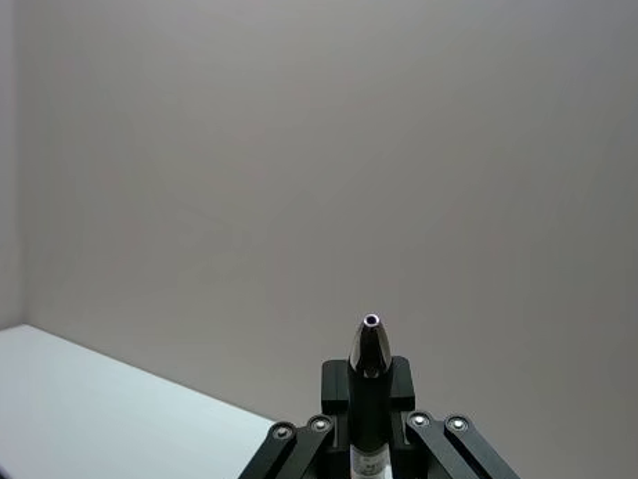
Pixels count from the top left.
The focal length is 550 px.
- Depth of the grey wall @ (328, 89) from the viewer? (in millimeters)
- Roughly 559 mm
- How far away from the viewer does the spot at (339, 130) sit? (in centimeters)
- Roughly 56.2 cm
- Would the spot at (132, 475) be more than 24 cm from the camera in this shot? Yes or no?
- Yes
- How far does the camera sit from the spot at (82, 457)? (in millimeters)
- Roughly 577 mm
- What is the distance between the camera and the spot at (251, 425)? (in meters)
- Roughly 0.648 m
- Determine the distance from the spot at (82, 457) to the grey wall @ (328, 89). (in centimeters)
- Roughly 45.3 cm
